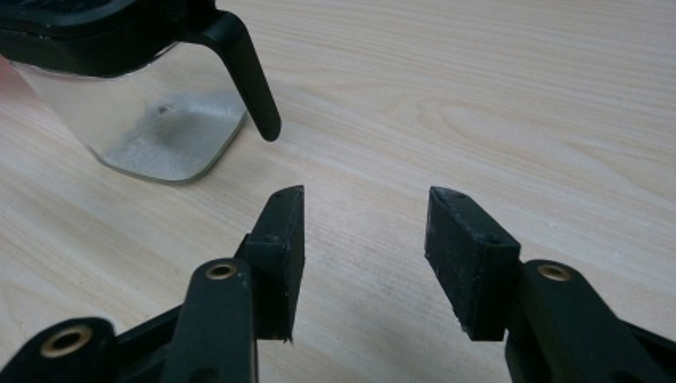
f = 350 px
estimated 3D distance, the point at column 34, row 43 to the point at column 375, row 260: 0.146 m
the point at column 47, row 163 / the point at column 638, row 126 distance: 0.333 m
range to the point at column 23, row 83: 0.257 m
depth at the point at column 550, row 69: 0.224 m
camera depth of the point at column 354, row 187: 0.173 m
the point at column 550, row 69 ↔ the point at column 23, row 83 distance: 0.374 m
